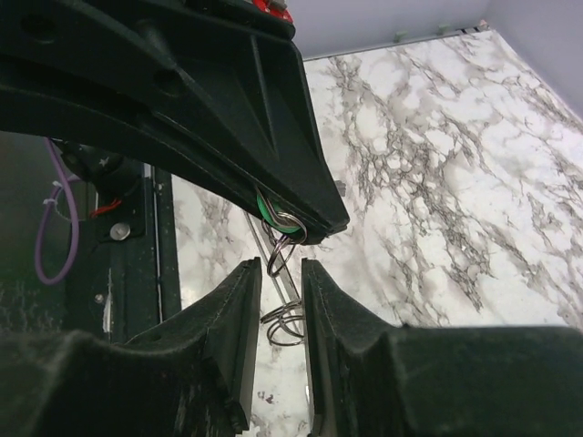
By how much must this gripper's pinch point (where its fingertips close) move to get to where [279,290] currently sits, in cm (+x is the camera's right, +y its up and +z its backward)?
(-1.4, -7.4, -32.9)

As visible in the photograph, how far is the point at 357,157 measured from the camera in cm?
59.2

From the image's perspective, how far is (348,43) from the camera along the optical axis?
0.78 meters

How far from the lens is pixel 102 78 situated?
0.339 ft

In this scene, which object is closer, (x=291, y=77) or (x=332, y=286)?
(x=332, y=286)

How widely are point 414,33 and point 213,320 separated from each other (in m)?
0.89

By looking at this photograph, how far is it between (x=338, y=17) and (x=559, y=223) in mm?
557

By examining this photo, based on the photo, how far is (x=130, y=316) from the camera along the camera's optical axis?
0.47m

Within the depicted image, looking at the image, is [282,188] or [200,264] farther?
[200,264]

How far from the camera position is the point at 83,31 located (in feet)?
0.30

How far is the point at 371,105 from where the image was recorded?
2.146ft

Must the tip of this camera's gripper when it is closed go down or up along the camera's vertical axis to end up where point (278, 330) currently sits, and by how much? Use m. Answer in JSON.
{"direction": "down", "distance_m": 0.119}

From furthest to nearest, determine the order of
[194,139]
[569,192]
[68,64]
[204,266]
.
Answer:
[569,192] → [204,266] → [194,139] → [68,64]

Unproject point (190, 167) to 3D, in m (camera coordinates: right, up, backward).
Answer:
(-0.038, 0.019, -0.130)

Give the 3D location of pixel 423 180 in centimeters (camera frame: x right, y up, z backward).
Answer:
(20.4, 6.4, -56.5)

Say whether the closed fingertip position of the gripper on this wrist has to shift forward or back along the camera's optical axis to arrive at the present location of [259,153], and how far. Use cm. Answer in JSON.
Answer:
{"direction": "back", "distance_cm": 2.5}

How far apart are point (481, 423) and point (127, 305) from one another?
521 millimetres

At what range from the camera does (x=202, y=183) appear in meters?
0.13

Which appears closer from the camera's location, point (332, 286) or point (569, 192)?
point (332, 286)

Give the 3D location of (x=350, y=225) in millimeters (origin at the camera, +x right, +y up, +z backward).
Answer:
(83, -6, -529)

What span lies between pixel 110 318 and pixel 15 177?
0.33 metres

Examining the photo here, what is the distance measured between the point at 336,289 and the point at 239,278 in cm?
3.3

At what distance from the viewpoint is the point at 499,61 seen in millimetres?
706

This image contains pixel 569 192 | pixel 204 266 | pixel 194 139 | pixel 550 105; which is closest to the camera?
pixel 194 139

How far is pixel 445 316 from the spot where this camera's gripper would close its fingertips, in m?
0.38

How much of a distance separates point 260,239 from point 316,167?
0.39 m

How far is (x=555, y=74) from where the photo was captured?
2.181 ft
